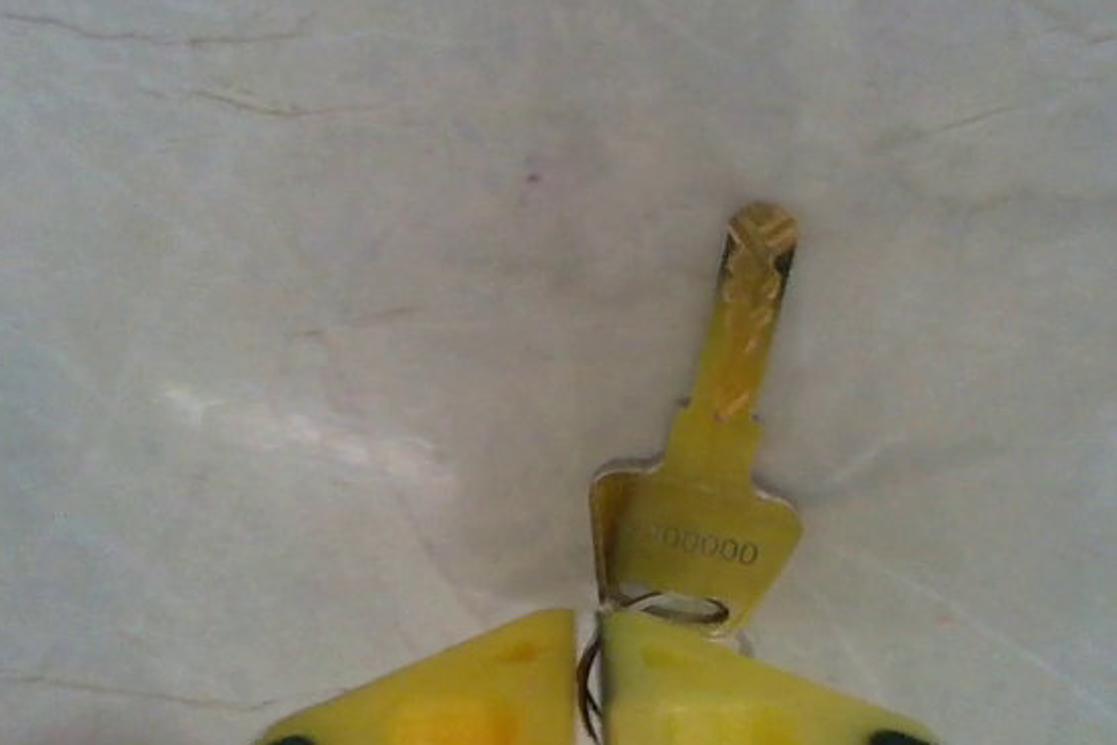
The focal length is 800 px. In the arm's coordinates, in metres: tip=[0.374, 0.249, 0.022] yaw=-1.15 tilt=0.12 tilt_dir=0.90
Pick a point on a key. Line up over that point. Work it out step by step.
Key: at (682, 523)
Going straight down, the gripper lands at: (592, 613)
Gap right in the picture ~ 0.011 m
Gap up in the picture ~ 0.015 m
Picture right, in the arm's axes = (cos(yaw), sin(yaw)) = (cos(-1.15), sin(-1.15)) = (0.408, -0.913)
Picture up, in the arm's axes = (-sin(yaw), cos(yaw)) = (0.913, 0.408)
Move = gap right * picture right + gap up * picture up = 0.011 * (0.408, -0.913) + 0.015 * (0.913, 0.408) = (0.018, -0.004) m
New position = tip + move = (0.374, 0.249) + (0.018, -0.004) = (0.392, 0.245) m
Distance to move = sqrt(0.018**2 + (-0.004)**2) = 0.018 m
Already lined up (within 0.02 m)? 0.018 < 0.02, so yes
